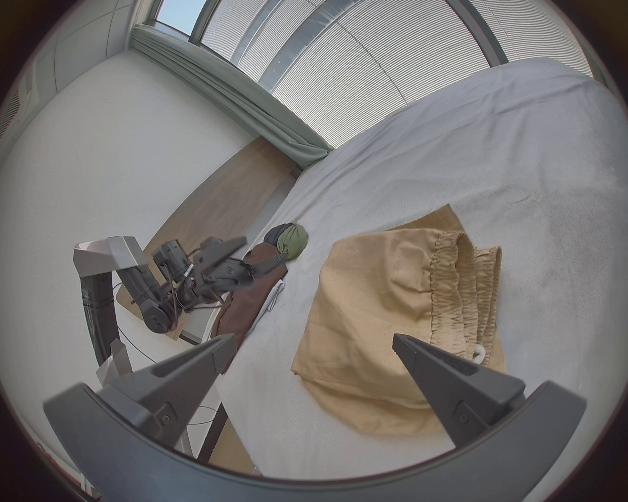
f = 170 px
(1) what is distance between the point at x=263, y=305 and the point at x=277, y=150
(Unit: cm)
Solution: 129.0
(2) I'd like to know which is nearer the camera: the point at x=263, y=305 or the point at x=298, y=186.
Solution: point at x=263, y=305
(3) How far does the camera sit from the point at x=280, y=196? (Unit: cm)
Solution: 122.5
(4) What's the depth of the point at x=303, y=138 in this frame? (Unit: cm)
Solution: 111.6
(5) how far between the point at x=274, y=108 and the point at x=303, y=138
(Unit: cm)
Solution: 29.9
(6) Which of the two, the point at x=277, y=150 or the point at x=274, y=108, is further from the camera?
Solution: point at x=277, y=150
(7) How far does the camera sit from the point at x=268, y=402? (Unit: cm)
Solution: 22.5
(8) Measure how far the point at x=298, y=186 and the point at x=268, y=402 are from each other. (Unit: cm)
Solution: 108.9
